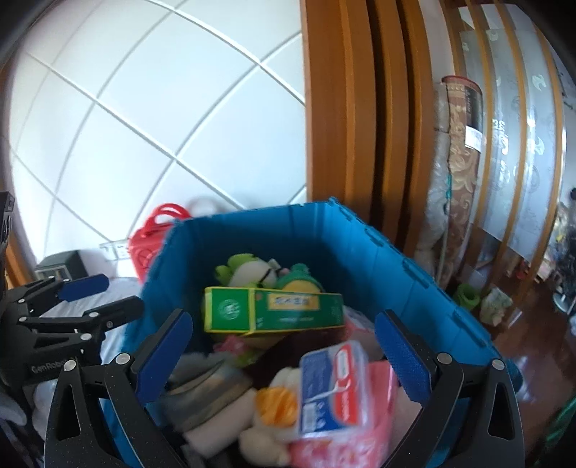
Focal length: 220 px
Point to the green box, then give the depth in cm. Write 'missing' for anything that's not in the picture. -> x=274, y=311, 25.1 centimetres
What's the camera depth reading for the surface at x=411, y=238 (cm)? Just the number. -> 76.9
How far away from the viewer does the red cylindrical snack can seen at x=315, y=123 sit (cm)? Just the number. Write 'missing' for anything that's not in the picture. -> missing
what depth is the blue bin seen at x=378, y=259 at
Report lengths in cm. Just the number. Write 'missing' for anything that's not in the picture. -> 34.6
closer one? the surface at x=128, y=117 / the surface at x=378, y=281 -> surface at x=378, y=281
